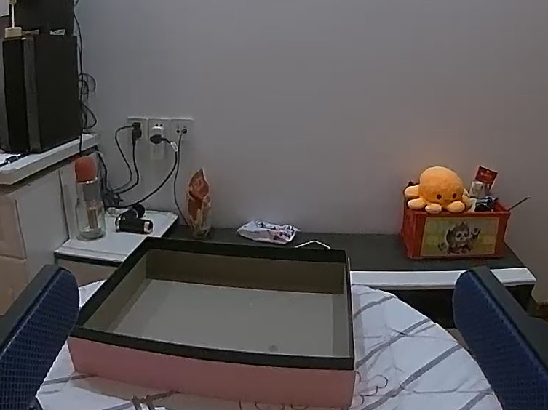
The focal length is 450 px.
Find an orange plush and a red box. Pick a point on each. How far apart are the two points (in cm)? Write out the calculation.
Orange plush: pixel (439, 191), depth ≈ 127.8 cm
Red box: pixel (443, 234), depth ≈ 128.6 cm
Difference across the image ≈ 13.7 cm
Depth difference = 128.6 - 127.8 = 0.8 cm
Total distance = √(difference across the image² + depth difference²) = √(13.7² + 0.8²) = 13.7 cm
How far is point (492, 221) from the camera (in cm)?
126.0
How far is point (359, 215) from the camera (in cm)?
153.2
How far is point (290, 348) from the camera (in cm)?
45.2
